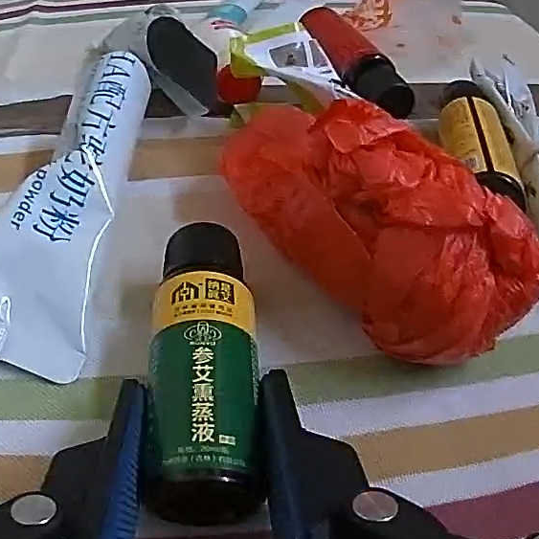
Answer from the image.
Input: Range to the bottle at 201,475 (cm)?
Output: 9.8 cm
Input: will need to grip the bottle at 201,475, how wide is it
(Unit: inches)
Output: 0.9 in
